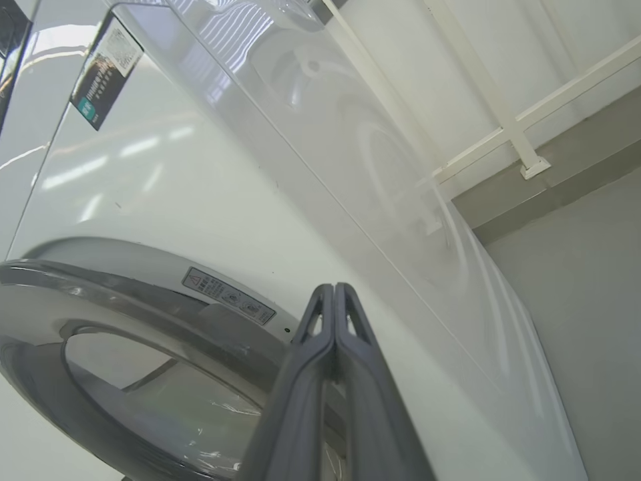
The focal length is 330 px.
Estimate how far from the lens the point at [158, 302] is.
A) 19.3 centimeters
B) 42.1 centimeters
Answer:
A
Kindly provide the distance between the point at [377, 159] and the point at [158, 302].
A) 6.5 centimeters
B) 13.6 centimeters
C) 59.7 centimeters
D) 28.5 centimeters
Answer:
D
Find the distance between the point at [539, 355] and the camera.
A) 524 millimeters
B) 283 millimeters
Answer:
A
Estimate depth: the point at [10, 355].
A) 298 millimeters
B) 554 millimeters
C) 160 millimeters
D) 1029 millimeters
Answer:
A
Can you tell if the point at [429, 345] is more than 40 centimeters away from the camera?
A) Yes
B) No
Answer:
B
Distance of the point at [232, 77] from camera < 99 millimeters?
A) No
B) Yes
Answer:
A
